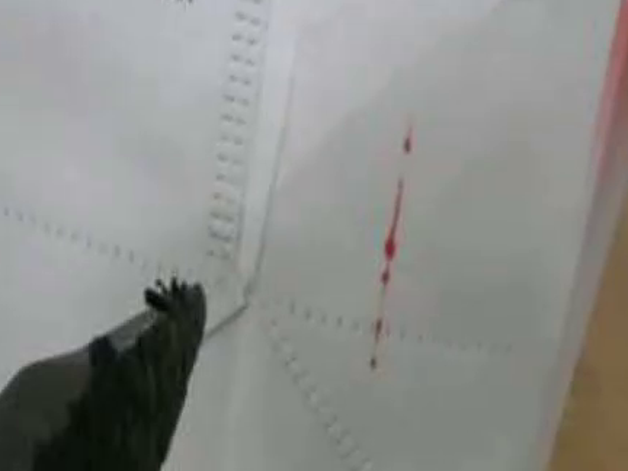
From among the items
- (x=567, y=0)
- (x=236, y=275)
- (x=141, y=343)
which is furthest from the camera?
(x=236, y=275)

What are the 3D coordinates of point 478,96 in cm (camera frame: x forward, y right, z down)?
(20.0, 4.7, -3.0)

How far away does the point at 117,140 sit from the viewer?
0.228 meters

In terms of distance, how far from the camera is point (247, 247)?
22.5cm

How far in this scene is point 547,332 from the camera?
216 millimetres

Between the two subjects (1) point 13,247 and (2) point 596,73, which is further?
(1) point 13,247

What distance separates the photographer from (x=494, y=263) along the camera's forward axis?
21.2 cm

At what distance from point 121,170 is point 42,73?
30mm

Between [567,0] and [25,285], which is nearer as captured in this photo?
[567,0]

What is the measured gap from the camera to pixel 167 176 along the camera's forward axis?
22.7 centimetres

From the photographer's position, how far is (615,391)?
39.6 cm

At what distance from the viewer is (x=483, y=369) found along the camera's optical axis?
22.1 centimetres

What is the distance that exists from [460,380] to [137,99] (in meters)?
0.117

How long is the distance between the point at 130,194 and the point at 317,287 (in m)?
0.061

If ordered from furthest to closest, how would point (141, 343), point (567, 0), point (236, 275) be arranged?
point (236, 275)
point (567, 0)
point (141, 343)

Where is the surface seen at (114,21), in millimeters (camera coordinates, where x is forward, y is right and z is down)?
(221, -56, -46)

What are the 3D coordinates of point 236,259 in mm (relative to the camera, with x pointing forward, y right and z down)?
(227, -23, 6)

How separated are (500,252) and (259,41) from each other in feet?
0.276

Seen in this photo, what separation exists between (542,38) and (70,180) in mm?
146

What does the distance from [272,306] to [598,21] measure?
11.6cm

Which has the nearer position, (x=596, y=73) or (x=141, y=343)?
(x=141, y=343)

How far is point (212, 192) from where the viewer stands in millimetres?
224

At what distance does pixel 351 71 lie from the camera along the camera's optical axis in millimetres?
207
